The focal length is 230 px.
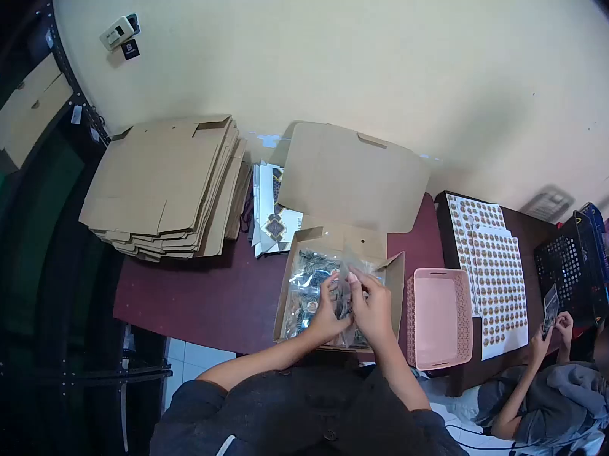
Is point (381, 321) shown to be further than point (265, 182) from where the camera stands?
No

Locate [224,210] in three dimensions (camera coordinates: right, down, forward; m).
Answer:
(-0.214, -0.047, 0.598)

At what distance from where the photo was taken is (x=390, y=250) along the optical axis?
0.760 m

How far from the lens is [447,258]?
747mm

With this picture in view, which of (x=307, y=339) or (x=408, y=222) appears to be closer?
(x=307, y=339)

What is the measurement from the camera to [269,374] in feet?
0.989

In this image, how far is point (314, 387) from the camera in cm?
27.3

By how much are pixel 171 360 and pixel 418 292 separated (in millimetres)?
1483

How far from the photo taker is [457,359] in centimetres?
55.6

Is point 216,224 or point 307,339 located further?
point 216,224

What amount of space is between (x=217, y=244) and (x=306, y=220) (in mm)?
319

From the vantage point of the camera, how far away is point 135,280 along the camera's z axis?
2.177 ft

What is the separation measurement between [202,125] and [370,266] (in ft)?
2.238

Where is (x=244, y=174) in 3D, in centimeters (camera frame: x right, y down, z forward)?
(-21.4, -18.9, 80.0)

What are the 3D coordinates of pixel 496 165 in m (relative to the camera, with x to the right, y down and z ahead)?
(0.675, -0.228, 0.595)

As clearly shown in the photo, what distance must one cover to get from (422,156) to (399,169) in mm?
101

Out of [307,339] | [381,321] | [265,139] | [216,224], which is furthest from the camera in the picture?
[265,139]

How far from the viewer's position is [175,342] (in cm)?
117.0

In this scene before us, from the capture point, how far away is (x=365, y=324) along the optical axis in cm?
34.4

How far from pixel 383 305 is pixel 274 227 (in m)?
0.458

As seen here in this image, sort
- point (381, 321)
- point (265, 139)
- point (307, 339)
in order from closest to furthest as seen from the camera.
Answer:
1. point (381, 321)
2. point (307, 339)
3. point (265, 139)

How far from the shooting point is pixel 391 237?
30.73 inches

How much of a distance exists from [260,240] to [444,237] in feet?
2.220
